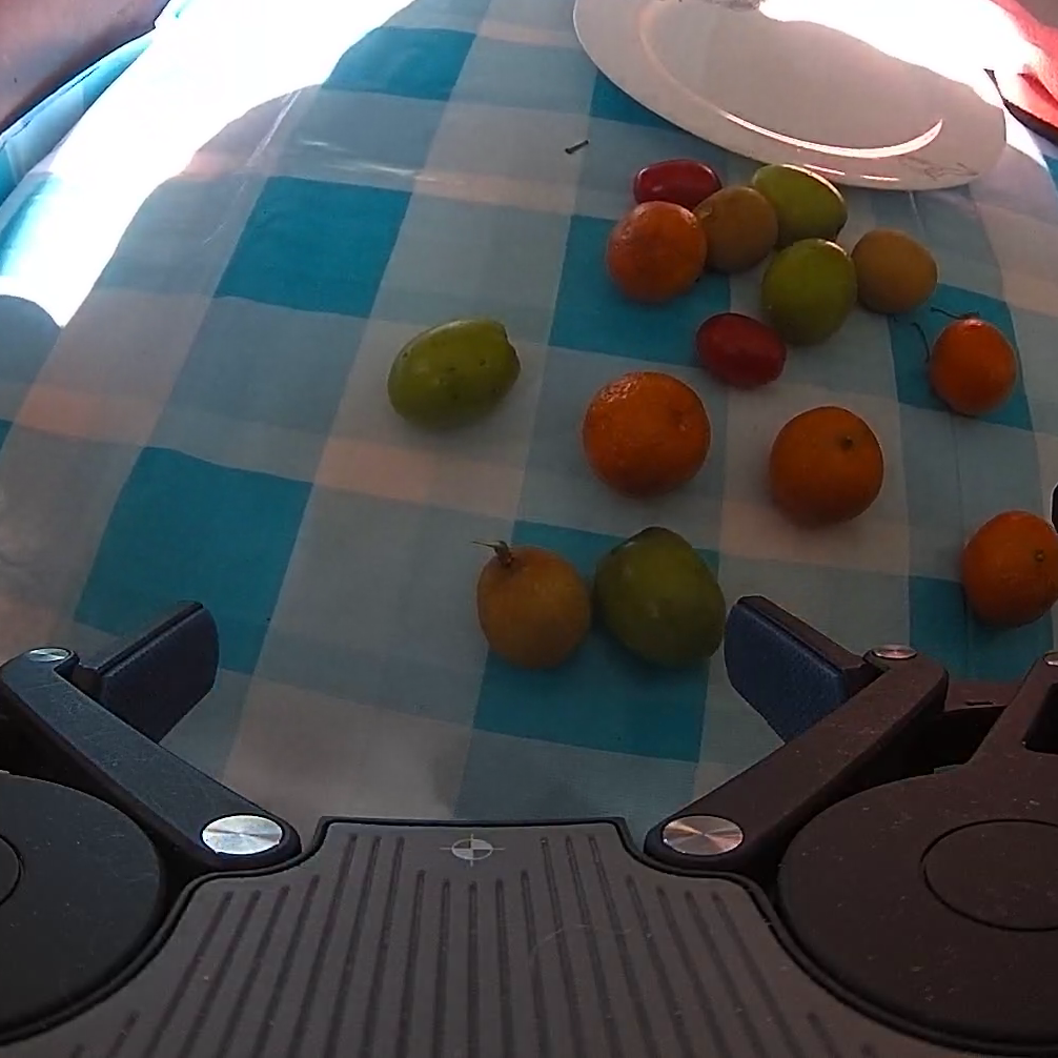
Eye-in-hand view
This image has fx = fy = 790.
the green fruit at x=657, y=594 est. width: 3 centimeters
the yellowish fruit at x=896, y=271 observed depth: 23 centimeters
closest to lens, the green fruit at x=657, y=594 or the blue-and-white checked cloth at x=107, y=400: the green fruit
